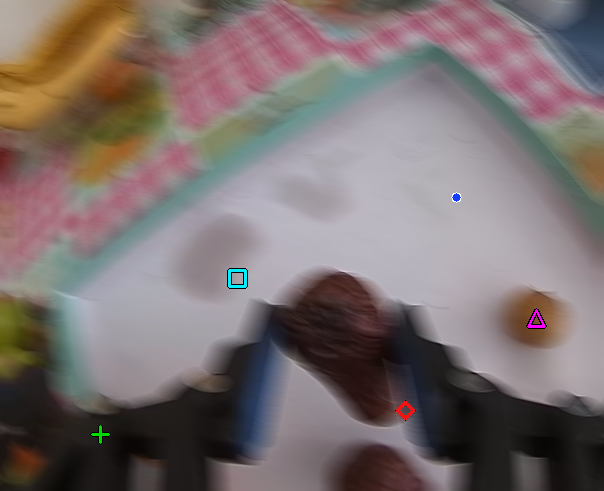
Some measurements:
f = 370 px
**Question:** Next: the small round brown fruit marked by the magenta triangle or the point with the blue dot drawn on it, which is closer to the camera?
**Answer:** the small round brown fruit marked by the magenta triangle

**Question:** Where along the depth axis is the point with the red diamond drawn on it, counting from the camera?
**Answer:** 0.149 m

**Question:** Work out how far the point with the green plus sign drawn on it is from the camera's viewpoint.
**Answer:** 0.060 m

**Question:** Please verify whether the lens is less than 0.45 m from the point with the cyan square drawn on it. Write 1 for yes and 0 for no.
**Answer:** 1

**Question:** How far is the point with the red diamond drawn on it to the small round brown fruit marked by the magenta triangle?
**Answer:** 0.071 m

